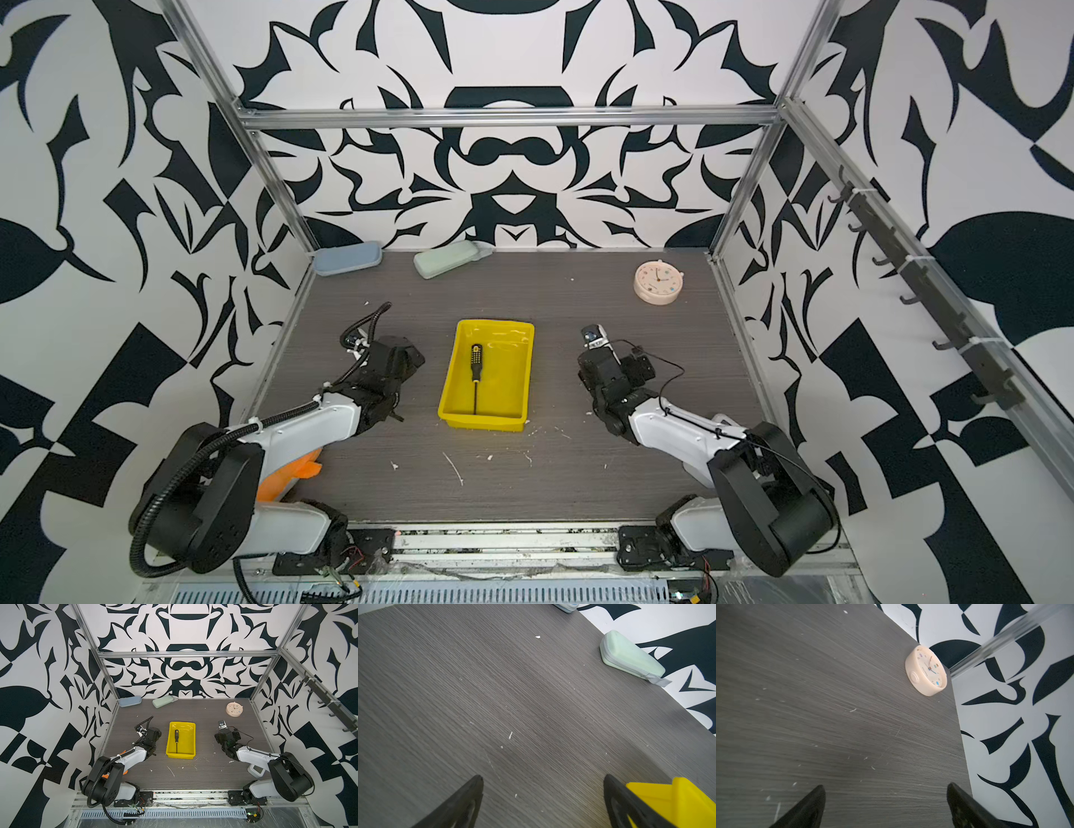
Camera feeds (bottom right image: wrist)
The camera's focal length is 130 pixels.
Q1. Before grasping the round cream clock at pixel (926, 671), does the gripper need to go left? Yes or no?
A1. No

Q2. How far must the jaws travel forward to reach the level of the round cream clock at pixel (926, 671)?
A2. It's 25.2 cm.

